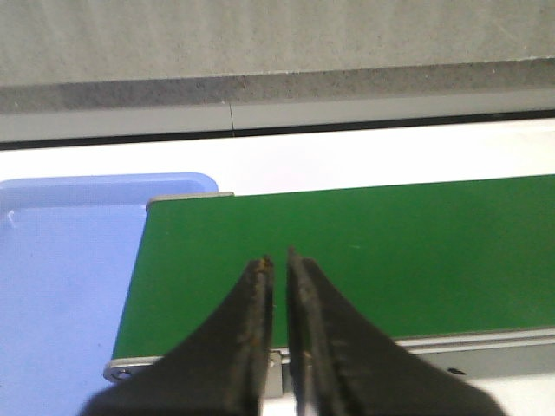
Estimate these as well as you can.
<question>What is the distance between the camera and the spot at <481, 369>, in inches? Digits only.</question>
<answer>12.7</answer>
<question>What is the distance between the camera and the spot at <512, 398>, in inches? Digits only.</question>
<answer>12.3</answer>
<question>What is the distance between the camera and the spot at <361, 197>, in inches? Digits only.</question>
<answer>15.0</answer>
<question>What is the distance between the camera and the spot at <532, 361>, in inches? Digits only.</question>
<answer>12.2</answer>
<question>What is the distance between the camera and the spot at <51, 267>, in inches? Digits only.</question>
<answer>16.4</answer>
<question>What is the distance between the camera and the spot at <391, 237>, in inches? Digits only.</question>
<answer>13.6</answer>
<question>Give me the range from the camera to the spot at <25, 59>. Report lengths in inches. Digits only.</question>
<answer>21.9</answer>
